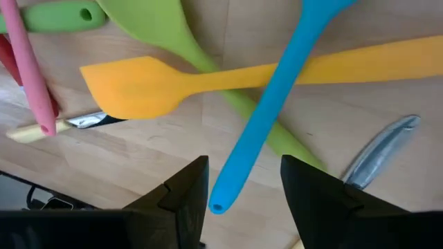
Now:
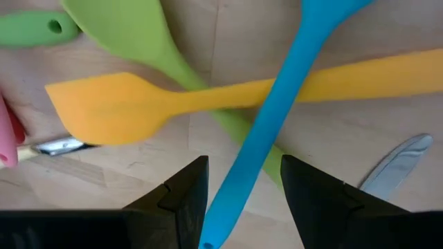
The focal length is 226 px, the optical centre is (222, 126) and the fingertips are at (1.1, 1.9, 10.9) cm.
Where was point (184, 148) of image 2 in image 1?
[198, 124]
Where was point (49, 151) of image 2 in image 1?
[79, 124]
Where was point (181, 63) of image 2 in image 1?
[196, 49]
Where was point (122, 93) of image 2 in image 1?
[144, 75]
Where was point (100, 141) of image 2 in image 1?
[124, 116]
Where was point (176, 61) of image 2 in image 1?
[192, 47]
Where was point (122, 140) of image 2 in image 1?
[146, 115]
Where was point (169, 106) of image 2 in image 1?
[184, 86]
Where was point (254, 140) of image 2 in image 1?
[258, 119]
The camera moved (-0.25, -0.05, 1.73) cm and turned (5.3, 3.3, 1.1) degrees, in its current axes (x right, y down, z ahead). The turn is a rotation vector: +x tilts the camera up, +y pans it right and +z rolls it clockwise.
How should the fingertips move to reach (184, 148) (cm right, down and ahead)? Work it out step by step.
Same point in image 1: (198, 124)
Lens distortion: small
With the camera's turn undone = (198, 124) rotated by (-5.3, -3.3, -1.1) degrees = (185, 146)
Parallax in y = 146 - 148 = -2 px, too small to triangulate
Estimated depth ≈ 15.6 cm
Right of the camera = (x - centre x) · depth / focal length = (184 - 222) · 15.6 / 226 = -2.6 cm
Down from the camera = (y - centre y) · depth / focal length = (148 - 126) · 15.6 / 226 = 1.5 cm
Offset = (right, down, depth) - fingertips = (-2.6, 1.5, 15.6) - (1.1, 1.9, 10.9) = (-3.7, -0.4, 4.7) cm
Is that point where the fingertips would close? no
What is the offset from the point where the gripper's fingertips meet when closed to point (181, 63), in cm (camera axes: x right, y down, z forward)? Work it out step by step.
Same point in image 1: (196, 49)
Lens distortion: small
With the camera's turn undone = (196, 49) rotated by (-5.3, -3.3, -1.1) degrees = (182, 72)
Parallax in y = 72 - 63 = 9 px, too small to triangulate
Estimated depth ≈ 11.0 cm
Right of the camera = (x - centre x) · depth / focal length = (181 - 222) · 11.0 / 226 = -2.0 cm
Down from the camera = (y - centre y) · depth / focal length = (63 - 126) · 11.0 / 226 = -3.1 cm
Offset = (right, down, depth) - fingertips = (-2.0, -3.1, 11.0) - (1.1, 1.9, 10.9) = (-3.1, -5.0, 0.1) cm
Is that point where the fingertips would close? no
